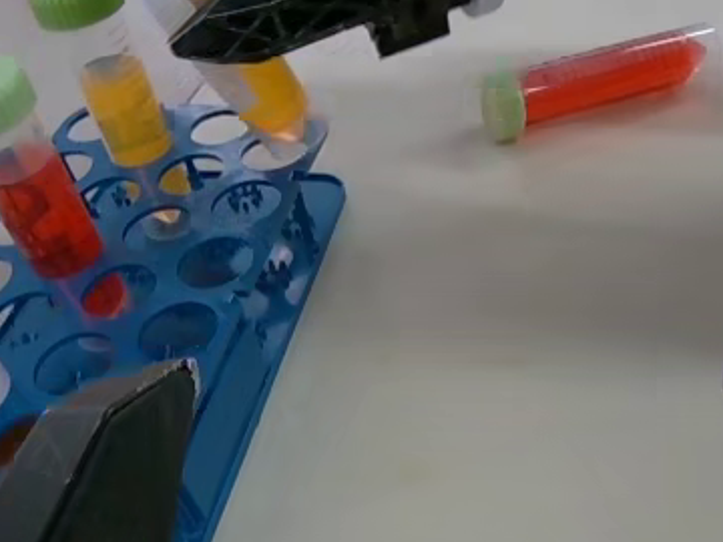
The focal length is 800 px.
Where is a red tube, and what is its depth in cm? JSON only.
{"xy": [601, 75], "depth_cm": 38.0}
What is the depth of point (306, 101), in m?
0.320
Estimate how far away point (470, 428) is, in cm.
28.5
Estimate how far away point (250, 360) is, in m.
0.287
